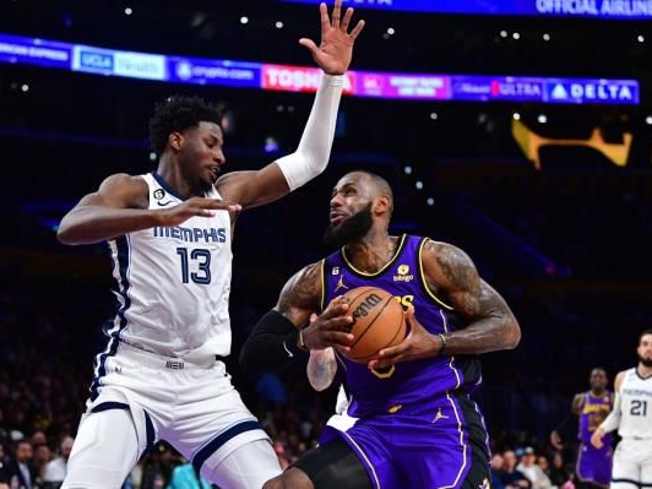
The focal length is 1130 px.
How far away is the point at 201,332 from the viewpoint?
5306mm

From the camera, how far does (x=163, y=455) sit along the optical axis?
14.8 meters

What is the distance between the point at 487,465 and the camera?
5.50 m

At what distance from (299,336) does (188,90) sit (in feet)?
76.5

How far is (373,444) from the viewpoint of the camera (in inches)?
213

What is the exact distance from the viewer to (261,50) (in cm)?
3037

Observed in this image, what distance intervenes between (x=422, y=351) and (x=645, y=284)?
24.4 m

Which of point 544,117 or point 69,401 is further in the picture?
point 544,117

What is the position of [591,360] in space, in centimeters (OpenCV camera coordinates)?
(575, 252, 2448)

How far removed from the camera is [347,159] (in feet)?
105

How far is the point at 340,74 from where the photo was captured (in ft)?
19.7

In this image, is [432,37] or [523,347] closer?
[523,347]

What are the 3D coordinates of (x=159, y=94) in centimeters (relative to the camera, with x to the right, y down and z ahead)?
(-423, -381, 2891)

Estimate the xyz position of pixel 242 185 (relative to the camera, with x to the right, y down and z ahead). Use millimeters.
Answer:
(-430, -301, 5815)

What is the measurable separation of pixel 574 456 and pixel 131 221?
1382cm

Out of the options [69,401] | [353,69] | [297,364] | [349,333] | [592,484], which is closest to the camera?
[349,333]

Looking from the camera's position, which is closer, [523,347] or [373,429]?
[373,429]

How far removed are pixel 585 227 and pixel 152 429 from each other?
84.4 feet

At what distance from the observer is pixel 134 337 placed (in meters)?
5.28

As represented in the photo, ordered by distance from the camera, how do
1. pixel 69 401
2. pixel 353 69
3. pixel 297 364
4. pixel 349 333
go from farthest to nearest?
pixel 353 69 > pixel 297 364 > pixel 69 401 > pixel 349 333

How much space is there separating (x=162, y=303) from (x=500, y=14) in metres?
25.0

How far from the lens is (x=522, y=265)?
28.6 meters

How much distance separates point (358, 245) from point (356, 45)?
27520mm
